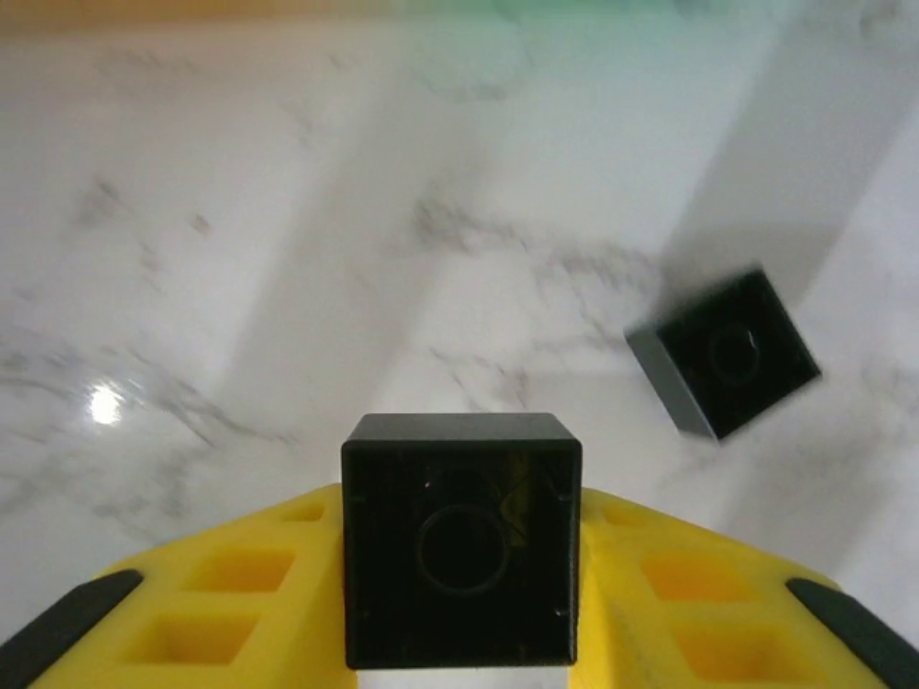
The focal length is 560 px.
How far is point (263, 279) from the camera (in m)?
0.146
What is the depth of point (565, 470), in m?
0.074
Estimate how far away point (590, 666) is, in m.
0.074
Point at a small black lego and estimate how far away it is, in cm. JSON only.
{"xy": [463, 538], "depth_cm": 7.5}
